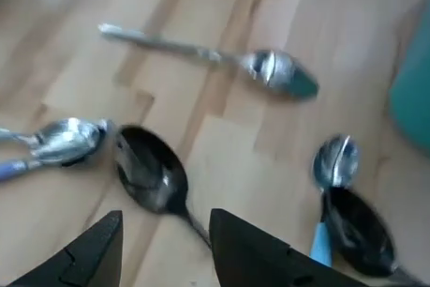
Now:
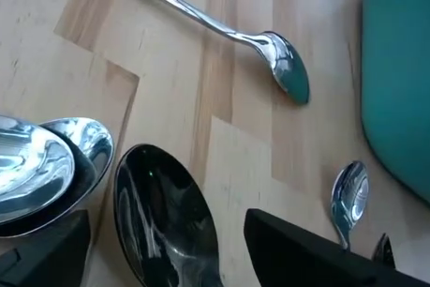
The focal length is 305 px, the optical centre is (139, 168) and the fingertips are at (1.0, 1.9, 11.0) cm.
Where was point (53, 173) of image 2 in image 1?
[90, 141]
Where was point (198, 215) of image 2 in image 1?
[167, 163]
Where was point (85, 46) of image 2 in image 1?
[126, 85]
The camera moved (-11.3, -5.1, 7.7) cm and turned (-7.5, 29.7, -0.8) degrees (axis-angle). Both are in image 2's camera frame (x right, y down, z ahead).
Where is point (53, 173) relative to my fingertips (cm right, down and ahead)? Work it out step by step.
Same point in image 1: (90, 141)
Lens distortion: small
Corrected for the turn = (90, 141) rotated by (7.5, -29.7, 0.8) degrees = (-110, 84)
Disparity in x = -110 − 53 = -163 px
Pixels from centre = -110 − 139 = -249 px
Depth = (focal length × move right − pixels from centre × move ahead) / disparity = (305 × (-11.3) − (-249) × 7.7) / (-163) = (-3446.5 − (-1917.3)) / (-163) = -1529.2 / (-163) = 9.4 cm
Right of the camera = (x − centre x) × depth / focal length = (53 − 139) × 9.4 / 305 = -2.7 cm
Down from the camera = (y − centre y) × depth / focal length = (173 − 168) × 9.4 / 305 = 0.2 cm
From the fingertips = (right, down, depth) − fingertips = (-2.7, 0.2, 9.4) − (1.0, 1.9, 11.0) = (-3.7, -1.7, -1.6) cm
Between the fingers? no
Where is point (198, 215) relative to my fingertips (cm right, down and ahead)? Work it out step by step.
Same point in image 1: (167, 163)
Lens distortion: small
Corrected for the turn = (167, 163) rotated by (7.5, -29.7, 0.8) degrees = (0, 119)
Disparity in x = 0 − 198 = -198 px
Pixels from centre = 0 − 139 = -139 px
Depth = (focal length × move right − pixels from centre × move ahead) / disparity = (305 × (-11.3) − (-139) × 7.7) / (-198) = (-3446.5 − (-1070.3)) / (-198) = -2376.2 / (-198) = 12.0 cm
Right of the camera = (x − centre x) × depth / focal length = (198 − 139) × 12.0 / 305 = 2.3 cm
Down from the camera = (y − centre y) × depth / focal length = (215 − 168) × 12.0 / 305 = 1.8 cm
From the fingertips = (right, down, depth) − fingertips = (2.3, 1.8, 12.0) − (1.0, 1.9, 11.0) = (1.3, -0.1, 1.0) cm
Between the fingers? maybe
